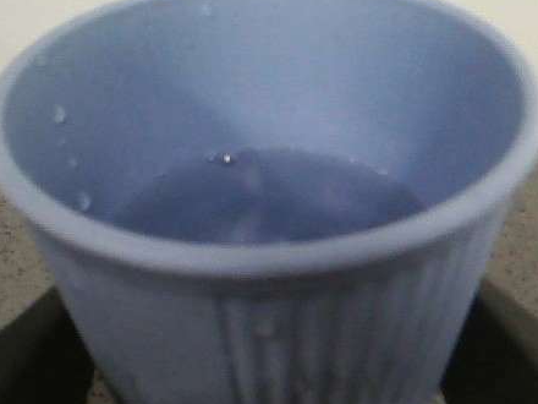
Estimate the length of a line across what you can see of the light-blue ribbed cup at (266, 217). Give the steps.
Physical size ≈ 5.5 cm
Endpoints: (26, 217), (503, 217)
Size in the image = 503 - 26 = 477 px
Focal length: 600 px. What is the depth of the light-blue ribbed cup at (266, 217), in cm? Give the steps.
Depth = focal length × physical size / size in the image = 600 × 5.5 / 477 = 6.9 cm
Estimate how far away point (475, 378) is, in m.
0.099
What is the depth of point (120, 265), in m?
0.062
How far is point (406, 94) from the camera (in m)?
0.109
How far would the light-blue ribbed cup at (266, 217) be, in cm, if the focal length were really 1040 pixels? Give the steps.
Depth = focal length × physical size / size in the image = 1040 × 5.5 / 477 = 12.0 cm
